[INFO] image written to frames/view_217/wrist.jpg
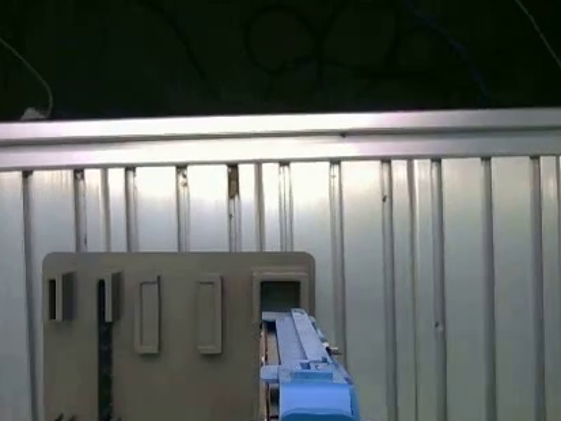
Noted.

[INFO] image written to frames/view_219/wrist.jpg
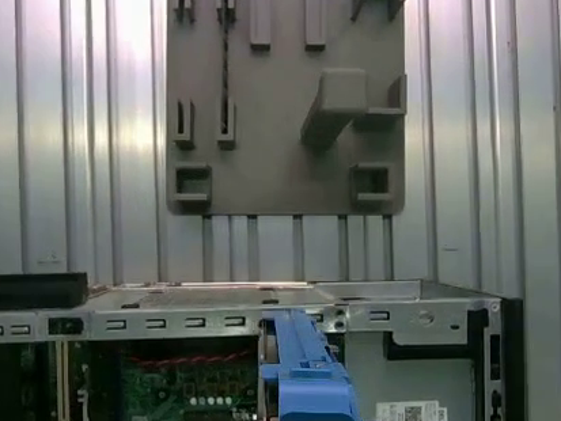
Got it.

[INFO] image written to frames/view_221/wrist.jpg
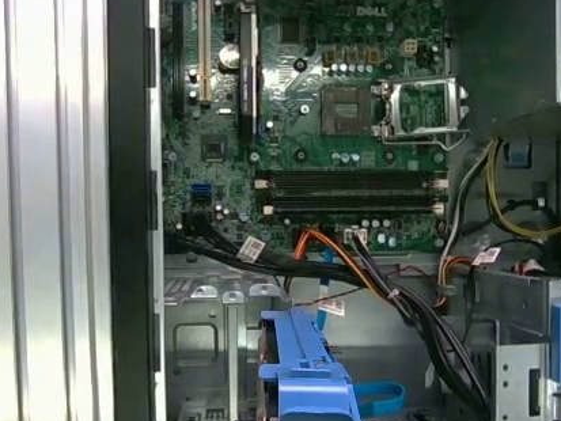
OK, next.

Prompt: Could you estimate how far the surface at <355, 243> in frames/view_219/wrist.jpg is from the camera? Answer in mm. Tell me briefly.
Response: The depth is 478 millimetres.

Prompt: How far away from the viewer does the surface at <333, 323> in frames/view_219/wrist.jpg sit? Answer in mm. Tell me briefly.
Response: It's 302 millimetres away.

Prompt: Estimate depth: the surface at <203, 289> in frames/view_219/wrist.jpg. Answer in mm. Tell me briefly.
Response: Its depth is about 427 millimetres.

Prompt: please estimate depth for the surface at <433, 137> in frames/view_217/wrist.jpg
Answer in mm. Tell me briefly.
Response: Around 431 millimetres.

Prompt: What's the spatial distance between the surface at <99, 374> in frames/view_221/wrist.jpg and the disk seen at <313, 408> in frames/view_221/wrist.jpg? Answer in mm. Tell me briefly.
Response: Roughly 375 millimetres in a straight line.

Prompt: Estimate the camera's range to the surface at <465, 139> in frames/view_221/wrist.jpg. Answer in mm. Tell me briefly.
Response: Roughly 465 millimetres from the viewpoint.

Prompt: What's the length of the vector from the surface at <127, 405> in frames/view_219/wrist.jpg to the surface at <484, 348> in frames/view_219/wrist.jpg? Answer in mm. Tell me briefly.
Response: Approximately 296 millimetres.

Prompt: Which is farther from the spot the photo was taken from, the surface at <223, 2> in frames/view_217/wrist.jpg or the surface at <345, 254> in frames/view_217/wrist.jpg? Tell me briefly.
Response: That would be the surface at <223, 2> in frames/view_217/wrist.jpg.

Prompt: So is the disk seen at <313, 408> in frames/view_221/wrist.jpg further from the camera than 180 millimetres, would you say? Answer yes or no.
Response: no

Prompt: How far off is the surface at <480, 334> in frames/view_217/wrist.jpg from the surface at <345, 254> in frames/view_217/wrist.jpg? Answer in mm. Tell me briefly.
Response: About 125 millimetres.

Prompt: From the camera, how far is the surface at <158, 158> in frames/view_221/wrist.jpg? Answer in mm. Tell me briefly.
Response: Somewhere near 293 millimetres.

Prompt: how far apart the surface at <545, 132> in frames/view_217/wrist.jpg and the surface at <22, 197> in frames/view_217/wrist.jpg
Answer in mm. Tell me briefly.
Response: Roughly 414 millimetres in a straight line.

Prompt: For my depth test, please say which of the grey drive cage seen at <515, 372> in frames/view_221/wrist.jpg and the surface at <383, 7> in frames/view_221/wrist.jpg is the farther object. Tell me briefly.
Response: The surface at <383, 7> in frames/view_221/wrist.jpg is further.

